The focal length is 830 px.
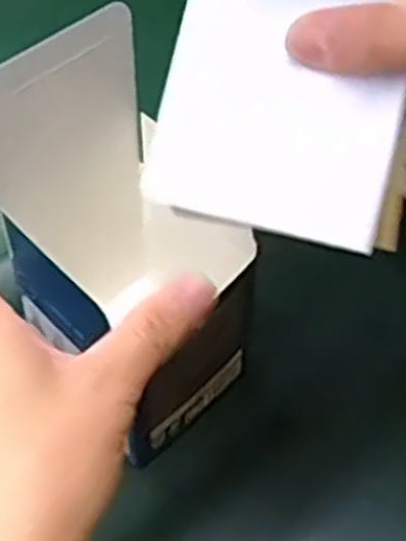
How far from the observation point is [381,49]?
24.4 centimetres

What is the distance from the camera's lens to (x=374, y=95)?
0.264 metres

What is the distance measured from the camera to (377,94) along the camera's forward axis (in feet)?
0.862

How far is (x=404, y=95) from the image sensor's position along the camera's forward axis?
0.847 feet

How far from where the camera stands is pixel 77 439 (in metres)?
0.242

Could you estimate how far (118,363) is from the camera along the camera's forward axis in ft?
0.846

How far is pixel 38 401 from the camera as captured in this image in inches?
9.58

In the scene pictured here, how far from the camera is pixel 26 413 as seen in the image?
0.242 metres

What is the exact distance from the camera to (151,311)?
272 mm
